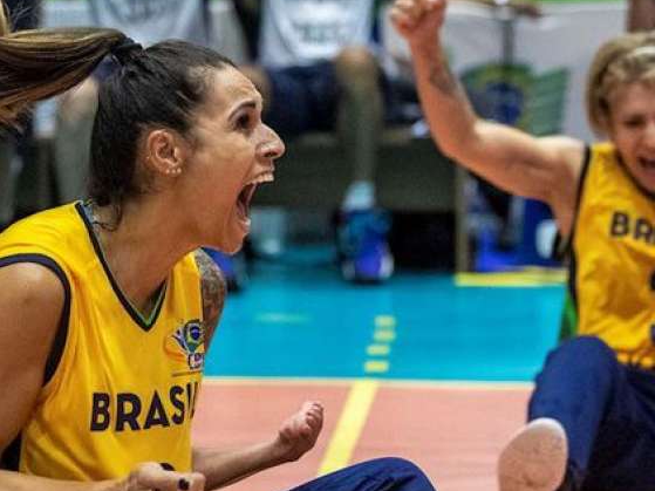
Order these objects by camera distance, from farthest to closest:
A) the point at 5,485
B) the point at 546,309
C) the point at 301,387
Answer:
the point at 546,309
the point at 301,387
the point at 5,485

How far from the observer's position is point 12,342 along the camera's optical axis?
2.47m

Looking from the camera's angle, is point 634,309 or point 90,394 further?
point 634,309

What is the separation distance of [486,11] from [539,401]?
505cm

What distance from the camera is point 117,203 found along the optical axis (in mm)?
2698

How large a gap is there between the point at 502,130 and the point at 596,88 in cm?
25

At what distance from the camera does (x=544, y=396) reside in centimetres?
381

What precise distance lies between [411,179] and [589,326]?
4.31 m

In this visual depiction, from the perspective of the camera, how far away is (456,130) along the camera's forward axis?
4293 millimetres

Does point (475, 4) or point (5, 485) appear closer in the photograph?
point (5, 485)

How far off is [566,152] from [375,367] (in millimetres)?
1701

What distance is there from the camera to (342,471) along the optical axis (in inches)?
114

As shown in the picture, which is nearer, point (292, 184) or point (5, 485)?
point (5, 485)

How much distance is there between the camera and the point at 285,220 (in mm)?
10218

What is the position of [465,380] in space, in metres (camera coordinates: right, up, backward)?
(0.44, -0.43, -5.71)

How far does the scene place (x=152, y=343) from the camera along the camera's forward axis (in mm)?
2687

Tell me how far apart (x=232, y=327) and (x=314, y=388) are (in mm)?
1324

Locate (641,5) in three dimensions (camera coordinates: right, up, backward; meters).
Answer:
(1.18, 0.90, -6.76)

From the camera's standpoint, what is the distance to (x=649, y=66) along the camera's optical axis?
4.25 meters

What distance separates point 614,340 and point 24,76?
6.70 feet

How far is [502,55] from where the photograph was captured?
28.2 ft

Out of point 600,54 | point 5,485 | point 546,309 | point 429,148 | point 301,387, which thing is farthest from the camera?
point 429,148

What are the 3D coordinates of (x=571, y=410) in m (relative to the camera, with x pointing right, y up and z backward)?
(0.51, -0.35, -3.78)
